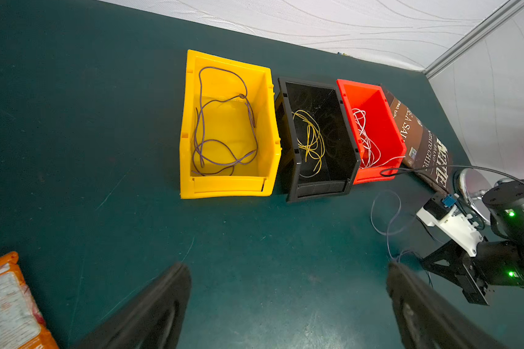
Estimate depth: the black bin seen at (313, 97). 38.3 cm
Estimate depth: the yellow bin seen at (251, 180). 28.1 cm
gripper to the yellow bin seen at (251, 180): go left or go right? left
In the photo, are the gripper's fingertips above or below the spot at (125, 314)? above
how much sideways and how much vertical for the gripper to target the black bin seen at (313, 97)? right 4.7 cm; up 0.9 cm
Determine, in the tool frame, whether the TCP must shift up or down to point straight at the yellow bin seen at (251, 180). down
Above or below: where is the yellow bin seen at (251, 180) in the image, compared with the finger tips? above
